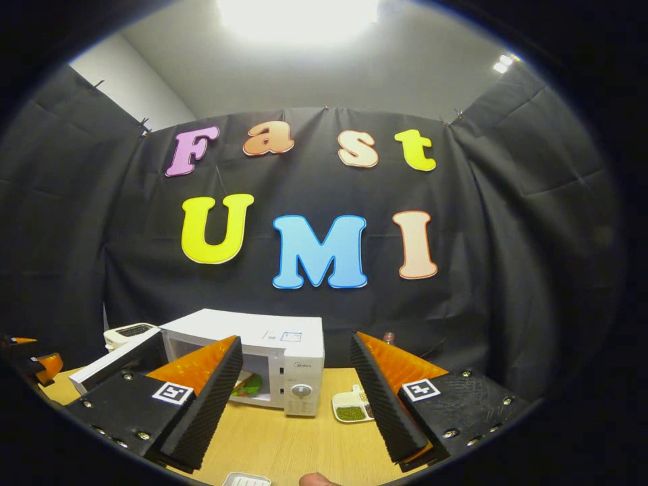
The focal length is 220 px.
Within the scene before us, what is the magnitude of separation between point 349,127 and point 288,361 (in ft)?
3.341

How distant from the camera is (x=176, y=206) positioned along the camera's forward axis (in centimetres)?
74.8

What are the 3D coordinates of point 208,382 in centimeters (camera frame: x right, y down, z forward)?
(-5.2, 7.5, 7.2)

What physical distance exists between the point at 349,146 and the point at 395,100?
5.542 feet

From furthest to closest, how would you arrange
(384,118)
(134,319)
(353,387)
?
(384,118) → (134,319) → (353,387)

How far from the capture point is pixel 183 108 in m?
1.627

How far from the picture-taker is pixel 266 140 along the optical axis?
32.61 inches

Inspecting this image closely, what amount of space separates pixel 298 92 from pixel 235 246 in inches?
81.49

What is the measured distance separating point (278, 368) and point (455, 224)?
32.92 inches

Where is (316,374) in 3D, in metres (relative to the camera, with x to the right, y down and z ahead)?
(-0.004, 0.288, 0.351)

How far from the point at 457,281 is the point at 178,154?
1374 mm

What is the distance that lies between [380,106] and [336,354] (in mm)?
2524

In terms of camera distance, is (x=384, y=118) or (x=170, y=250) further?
(x=384, y=118)

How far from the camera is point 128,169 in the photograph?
0.736 meters

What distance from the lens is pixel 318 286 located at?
719 mm

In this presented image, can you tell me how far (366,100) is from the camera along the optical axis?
71.87 inches

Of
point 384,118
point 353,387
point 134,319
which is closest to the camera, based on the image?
point 353,387

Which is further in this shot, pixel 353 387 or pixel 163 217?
pixel 163 217

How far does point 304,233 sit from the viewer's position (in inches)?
29.65

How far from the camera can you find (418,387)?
0.067 metres

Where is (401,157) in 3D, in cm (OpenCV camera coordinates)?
(35.1, -41.8, 84.3)

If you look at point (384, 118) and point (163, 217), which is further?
point (384, 118)

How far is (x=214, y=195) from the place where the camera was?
0.771m
